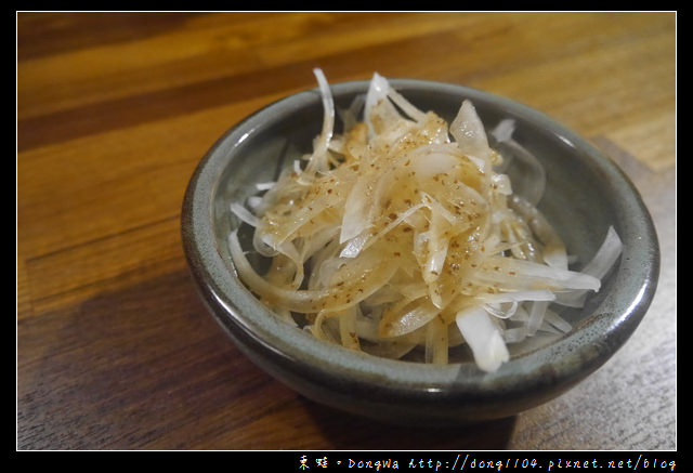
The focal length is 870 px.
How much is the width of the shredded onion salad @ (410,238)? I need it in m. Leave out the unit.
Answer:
0.090
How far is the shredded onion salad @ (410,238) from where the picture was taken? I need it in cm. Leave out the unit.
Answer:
20.6
